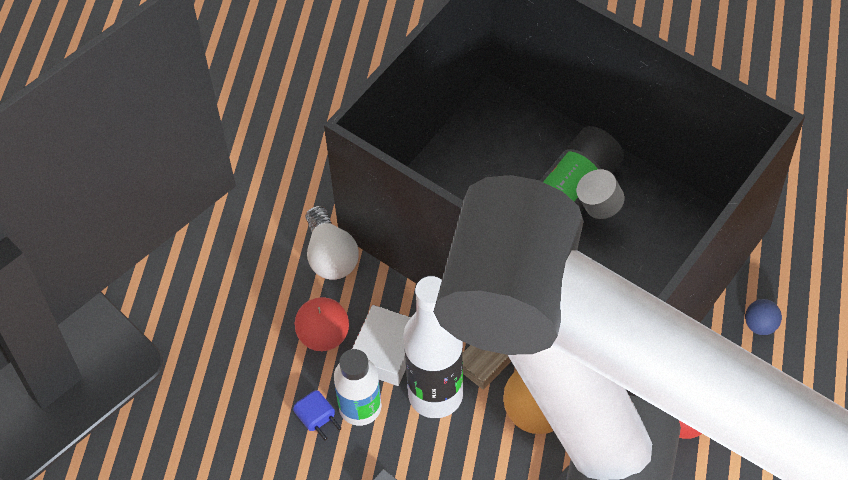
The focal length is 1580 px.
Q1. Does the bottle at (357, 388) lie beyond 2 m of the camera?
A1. nope

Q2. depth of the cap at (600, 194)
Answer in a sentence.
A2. The distance between the lens and the cap at (600, 194) is 1.75 m.

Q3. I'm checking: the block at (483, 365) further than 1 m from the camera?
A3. yep

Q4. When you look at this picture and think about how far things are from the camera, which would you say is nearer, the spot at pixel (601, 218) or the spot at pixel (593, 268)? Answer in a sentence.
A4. Of the spot at pixel (601, 218) and the spot at pixel (593, 268), the one in front from the camera's view is the spot at pixel (593, 268).

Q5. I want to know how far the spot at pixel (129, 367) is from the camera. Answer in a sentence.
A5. The spot at pixel (129, 367) is at a depth of 1.74 m.

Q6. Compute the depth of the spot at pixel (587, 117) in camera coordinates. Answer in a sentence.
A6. Seen from the camera, the spot at pixel (587, 117) lies at a depth of 1.88 m.

